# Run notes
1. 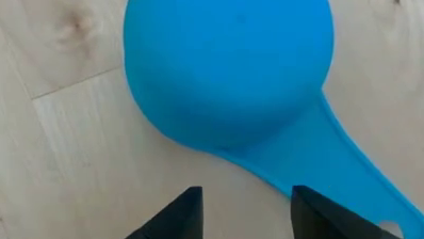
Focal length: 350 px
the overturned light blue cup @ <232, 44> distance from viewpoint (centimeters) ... 9.0
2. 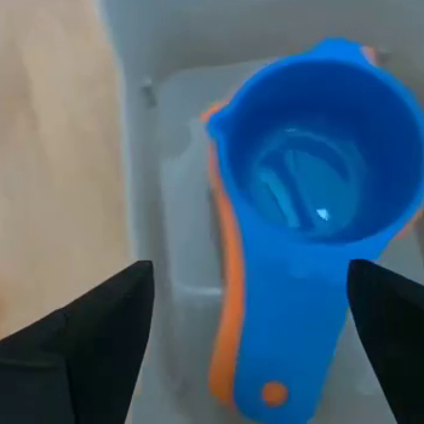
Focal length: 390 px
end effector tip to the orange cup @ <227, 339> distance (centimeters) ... 3.9
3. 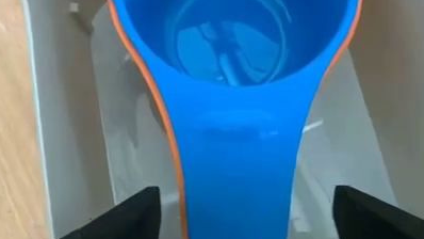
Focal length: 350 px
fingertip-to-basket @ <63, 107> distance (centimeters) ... 6.8
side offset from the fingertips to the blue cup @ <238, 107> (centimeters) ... left 0.4
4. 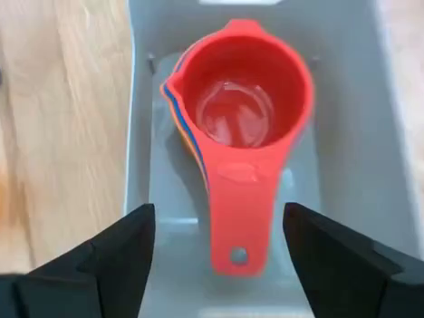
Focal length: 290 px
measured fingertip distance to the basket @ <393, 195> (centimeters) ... 10.5
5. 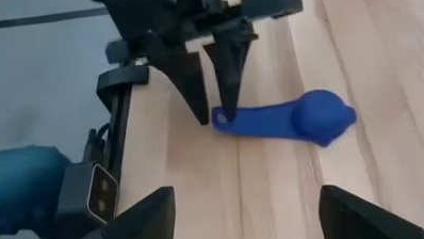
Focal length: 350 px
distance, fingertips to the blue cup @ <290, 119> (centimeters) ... 23.1
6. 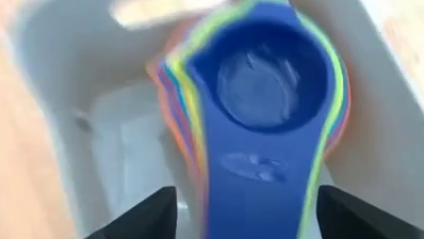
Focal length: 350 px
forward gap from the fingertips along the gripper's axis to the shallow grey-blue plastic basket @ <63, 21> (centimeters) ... 4.3
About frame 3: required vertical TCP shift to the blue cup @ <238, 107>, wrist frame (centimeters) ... up 3.4
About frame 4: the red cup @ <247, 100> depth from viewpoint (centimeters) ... 18.7
